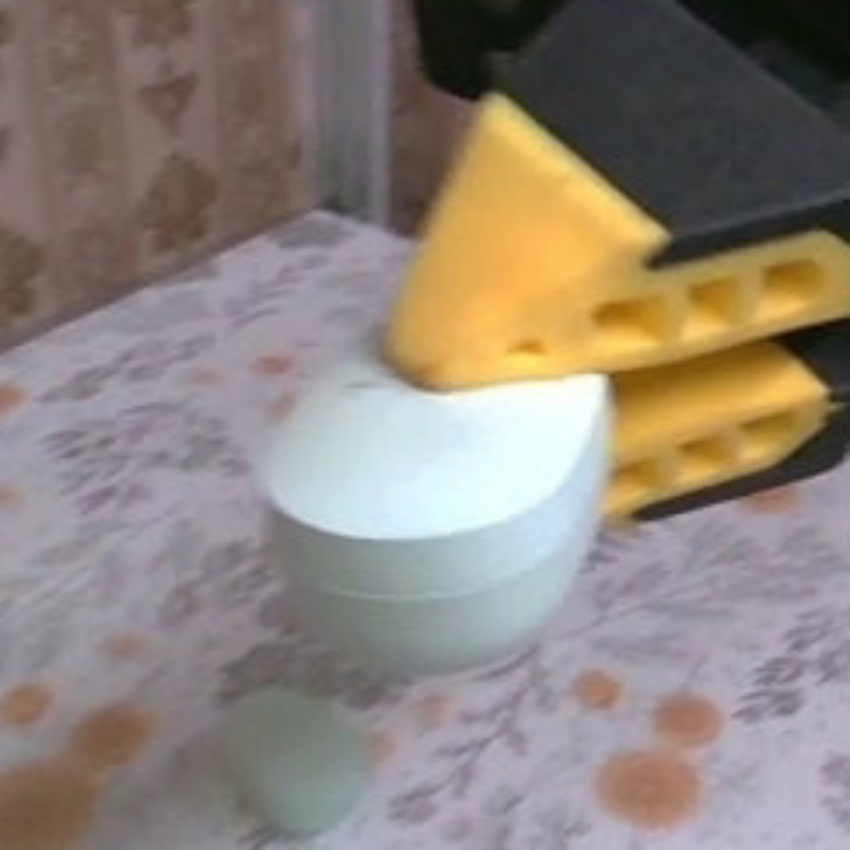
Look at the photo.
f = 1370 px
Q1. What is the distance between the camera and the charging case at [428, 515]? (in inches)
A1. approximately 6.1 inches

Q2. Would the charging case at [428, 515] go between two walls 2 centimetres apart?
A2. no

